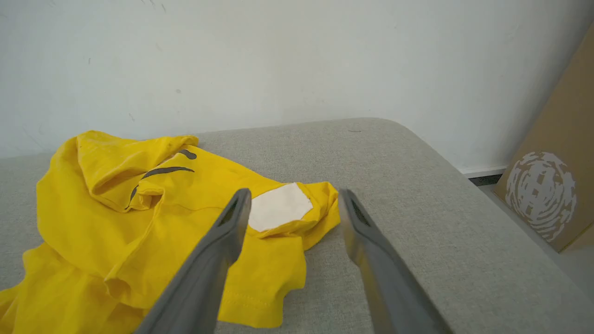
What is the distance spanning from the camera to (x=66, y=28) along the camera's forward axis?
402 mm

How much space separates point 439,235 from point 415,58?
0.43 metres

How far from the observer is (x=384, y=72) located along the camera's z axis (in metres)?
0.51

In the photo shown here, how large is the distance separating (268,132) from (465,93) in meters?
0.51

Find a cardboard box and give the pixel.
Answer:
[557,185]

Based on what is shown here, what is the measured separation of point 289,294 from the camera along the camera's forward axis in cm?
16.9

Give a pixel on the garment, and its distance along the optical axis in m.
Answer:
(139, 208), 0.224 m

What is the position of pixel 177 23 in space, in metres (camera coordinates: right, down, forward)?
(-0.215, -0.264, 0.418)

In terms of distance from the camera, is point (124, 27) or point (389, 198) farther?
point (124, 27)

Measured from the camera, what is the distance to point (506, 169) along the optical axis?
649 millimetres

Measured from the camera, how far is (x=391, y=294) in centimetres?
6.1

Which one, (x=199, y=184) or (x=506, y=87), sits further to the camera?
(x=506, y=87)

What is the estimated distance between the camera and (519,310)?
160mm

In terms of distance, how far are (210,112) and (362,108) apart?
1.171 feet

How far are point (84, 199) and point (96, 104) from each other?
399mm

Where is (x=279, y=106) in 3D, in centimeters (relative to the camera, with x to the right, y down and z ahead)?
(-3.5, -13.8, 53.1)

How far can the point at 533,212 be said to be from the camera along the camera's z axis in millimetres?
576

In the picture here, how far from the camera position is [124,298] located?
13.7 cm

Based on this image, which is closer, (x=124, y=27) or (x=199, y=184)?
(x=199, y=184)
